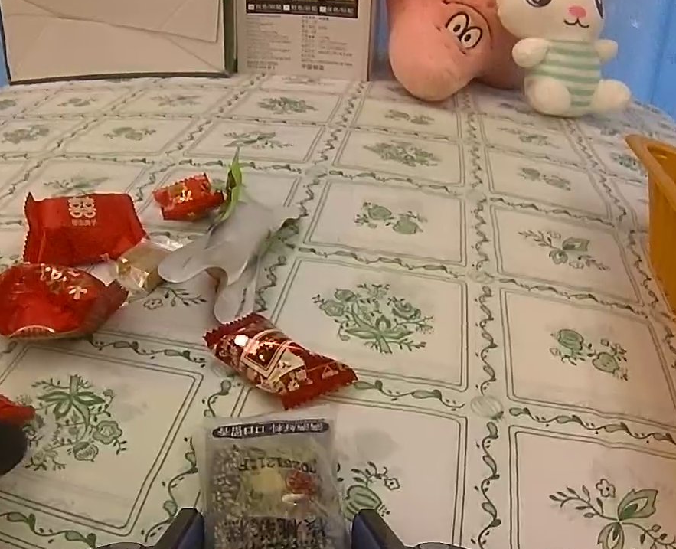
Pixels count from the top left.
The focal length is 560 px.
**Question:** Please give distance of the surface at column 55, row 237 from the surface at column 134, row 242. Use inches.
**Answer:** 1.6in.

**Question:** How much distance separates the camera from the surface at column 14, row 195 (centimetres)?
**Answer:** 33.3cm.

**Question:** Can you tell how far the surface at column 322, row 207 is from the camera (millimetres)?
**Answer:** 322mm.

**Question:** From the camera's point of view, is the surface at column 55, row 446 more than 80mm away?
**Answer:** Yes.

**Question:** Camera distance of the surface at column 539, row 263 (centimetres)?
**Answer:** 29.0cm.

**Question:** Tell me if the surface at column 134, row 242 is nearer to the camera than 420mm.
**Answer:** Yes.

